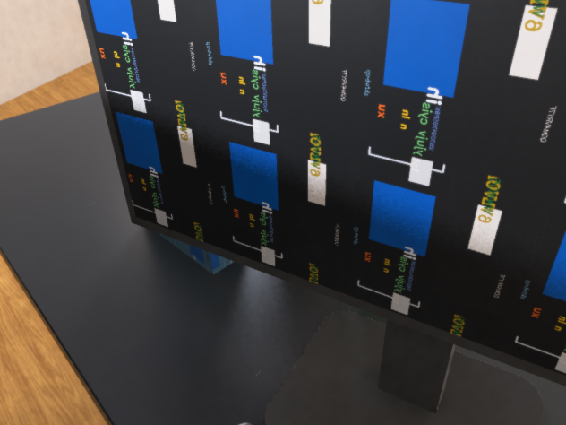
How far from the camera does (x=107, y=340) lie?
55.6 cm

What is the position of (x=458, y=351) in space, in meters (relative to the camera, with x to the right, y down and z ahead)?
(0.179, 0.143, 0.532)

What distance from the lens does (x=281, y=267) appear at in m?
0.450

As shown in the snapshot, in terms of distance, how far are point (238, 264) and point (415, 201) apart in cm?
34.2

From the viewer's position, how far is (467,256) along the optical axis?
1.141 feet

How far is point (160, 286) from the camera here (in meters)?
0.621

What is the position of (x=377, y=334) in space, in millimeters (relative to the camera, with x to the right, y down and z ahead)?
(98, 127, 540)

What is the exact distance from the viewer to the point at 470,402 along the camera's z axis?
0.474 metres

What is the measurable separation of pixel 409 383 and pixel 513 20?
0.319 m

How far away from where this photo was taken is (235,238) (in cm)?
46.0

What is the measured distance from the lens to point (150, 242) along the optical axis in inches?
27.09

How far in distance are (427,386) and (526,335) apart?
12.2 cm

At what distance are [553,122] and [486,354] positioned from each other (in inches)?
7.43

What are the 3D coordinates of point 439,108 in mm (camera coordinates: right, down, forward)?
(91, -60, 304)

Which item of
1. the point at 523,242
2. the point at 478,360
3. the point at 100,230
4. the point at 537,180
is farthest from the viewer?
the point at 100,230

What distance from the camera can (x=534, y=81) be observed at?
270 mm

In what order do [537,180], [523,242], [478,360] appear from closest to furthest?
[537,180], [523,242], [478,360]

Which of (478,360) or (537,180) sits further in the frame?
(478,360)

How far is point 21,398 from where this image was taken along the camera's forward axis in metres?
1.465

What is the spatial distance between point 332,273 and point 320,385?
0.438ft

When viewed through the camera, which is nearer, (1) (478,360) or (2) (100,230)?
(1) (478,360)

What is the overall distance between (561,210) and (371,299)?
0.164m
